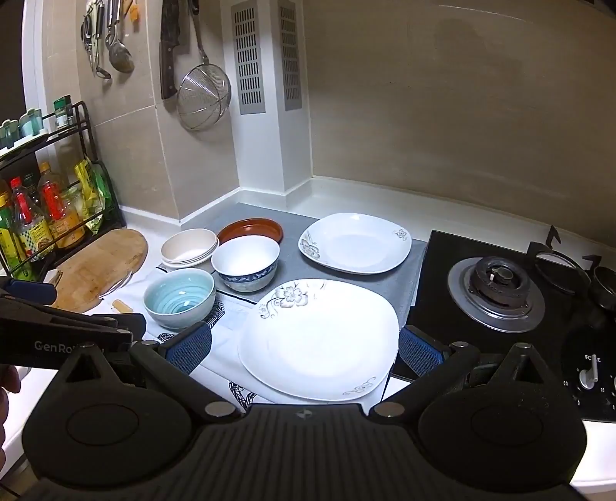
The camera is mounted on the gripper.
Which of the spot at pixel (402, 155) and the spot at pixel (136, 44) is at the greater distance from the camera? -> the spot at pixel (402, 155)
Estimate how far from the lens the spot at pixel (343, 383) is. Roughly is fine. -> 34 cm
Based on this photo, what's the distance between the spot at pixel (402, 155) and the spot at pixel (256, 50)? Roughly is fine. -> 44 cm
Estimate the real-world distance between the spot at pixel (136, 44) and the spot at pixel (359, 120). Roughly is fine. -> 57 cm
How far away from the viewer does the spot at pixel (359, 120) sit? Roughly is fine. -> 68 cm
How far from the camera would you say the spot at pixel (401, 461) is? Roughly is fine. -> 4 cm
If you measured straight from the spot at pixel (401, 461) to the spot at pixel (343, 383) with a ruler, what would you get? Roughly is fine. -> 32 cm
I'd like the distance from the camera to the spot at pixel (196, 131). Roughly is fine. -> 61 cm
